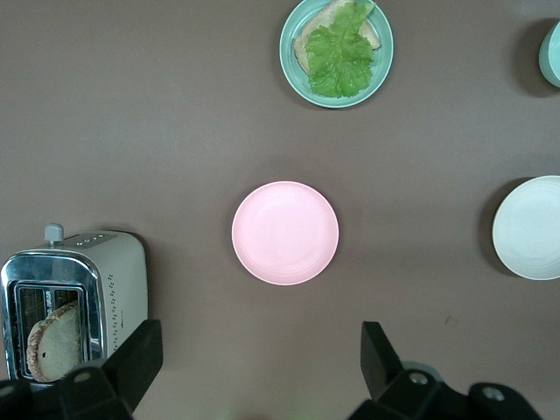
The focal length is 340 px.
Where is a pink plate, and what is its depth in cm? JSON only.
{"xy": [286, 232], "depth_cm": 65.7}
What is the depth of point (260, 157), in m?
0.642
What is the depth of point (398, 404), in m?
0.089
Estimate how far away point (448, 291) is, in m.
0.673
